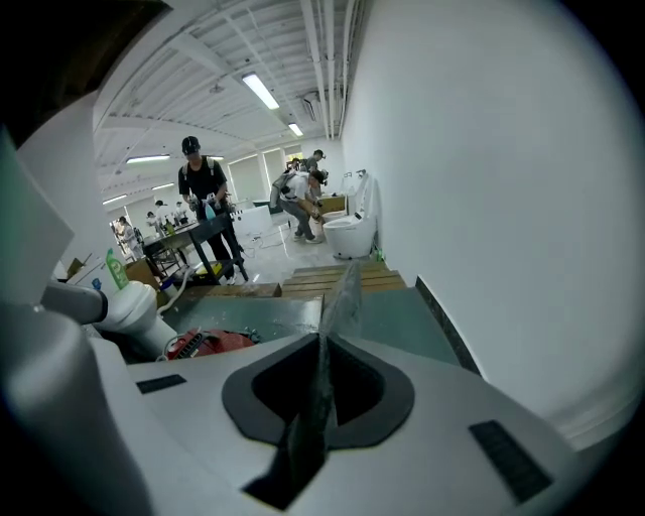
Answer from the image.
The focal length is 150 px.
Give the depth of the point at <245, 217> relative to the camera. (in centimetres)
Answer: 350.2 cm.
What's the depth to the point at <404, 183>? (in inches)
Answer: The depth is 36.3 in.
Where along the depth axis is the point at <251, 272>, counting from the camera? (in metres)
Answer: Maybe 1.966 m.
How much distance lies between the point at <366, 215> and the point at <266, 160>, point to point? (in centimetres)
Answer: About 474.0 cm apart.
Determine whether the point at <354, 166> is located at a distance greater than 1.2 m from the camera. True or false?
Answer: True.
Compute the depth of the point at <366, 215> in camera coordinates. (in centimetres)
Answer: Depth: 169.4 cm.
